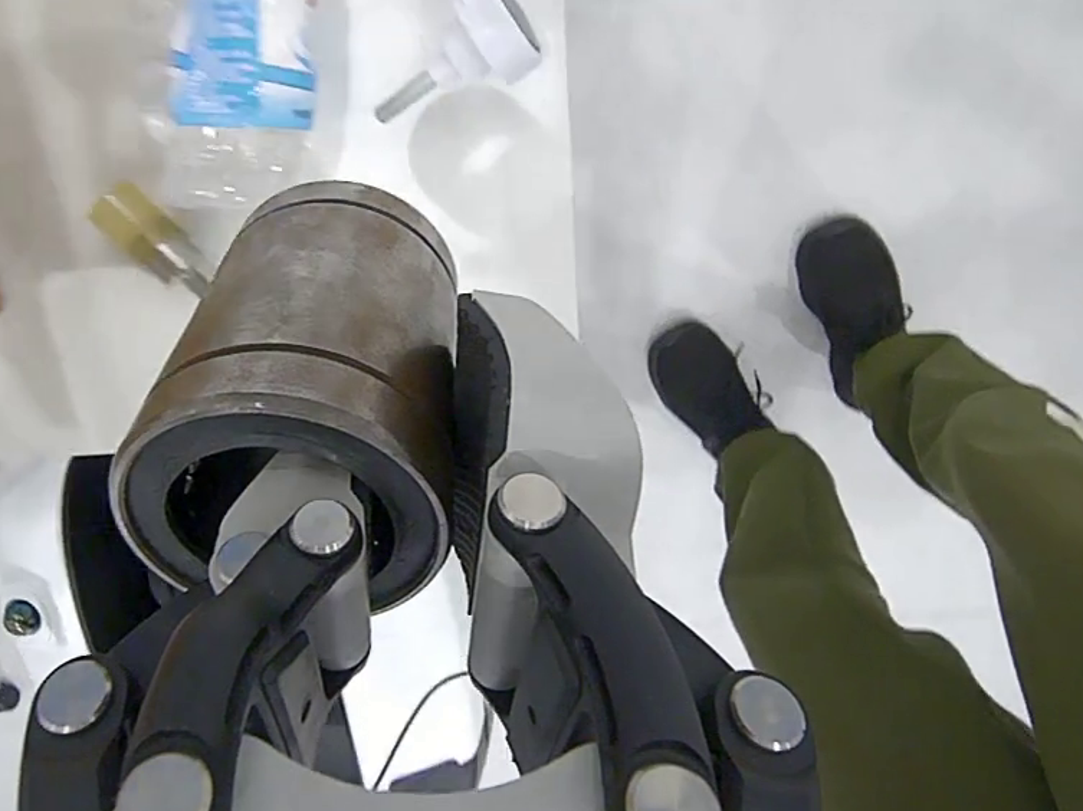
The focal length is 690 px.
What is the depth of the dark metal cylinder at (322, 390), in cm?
10.5
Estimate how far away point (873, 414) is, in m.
0.799
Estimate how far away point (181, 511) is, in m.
0.112
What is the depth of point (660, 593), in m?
1.116
